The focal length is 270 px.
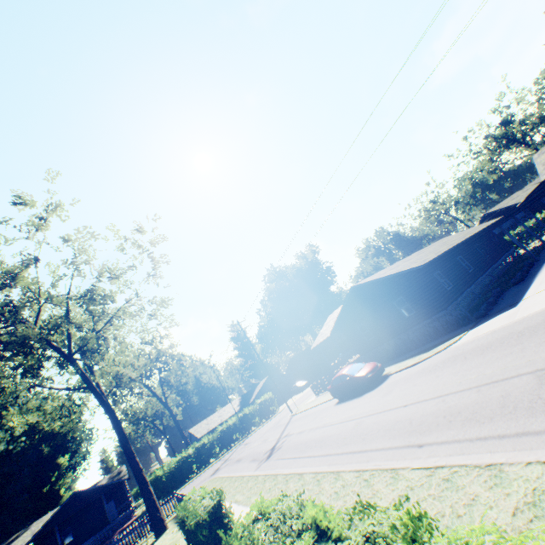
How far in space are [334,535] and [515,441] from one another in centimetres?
474

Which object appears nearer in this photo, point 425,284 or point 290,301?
point 425,284

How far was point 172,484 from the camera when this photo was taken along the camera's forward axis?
33250mm

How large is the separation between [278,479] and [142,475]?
11914mm

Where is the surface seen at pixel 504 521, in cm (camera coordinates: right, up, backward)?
(341, -366, -400)

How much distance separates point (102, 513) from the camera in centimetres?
3806

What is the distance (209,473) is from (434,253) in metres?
30.7

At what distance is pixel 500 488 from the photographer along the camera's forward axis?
456cm

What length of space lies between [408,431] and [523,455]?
4.14 metres

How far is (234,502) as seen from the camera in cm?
1318

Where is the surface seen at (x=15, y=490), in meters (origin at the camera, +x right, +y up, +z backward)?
(-46.76, -39.78, -49.62)

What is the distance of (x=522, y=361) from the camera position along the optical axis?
27.0 feet

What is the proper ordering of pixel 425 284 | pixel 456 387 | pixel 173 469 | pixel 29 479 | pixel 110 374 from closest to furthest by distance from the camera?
pixel 456 387, pixel 425 284, pixel 110 374, pixel 173 469, pixel 29 479

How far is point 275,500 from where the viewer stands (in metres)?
5.54

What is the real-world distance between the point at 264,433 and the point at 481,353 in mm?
24908

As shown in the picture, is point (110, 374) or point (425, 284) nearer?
point (425, 284)

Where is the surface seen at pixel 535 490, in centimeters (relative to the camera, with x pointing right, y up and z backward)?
(400, -331, -415)

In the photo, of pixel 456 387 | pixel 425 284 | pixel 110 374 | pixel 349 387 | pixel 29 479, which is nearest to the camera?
pixel 456 387

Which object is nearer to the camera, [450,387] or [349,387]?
[450,387]

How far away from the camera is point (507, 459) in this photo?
5.02 meters

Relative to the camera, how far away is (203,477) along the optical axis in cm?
2825

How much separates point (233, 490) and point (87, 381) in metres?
12.7

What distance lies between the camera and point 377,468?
7641 mm
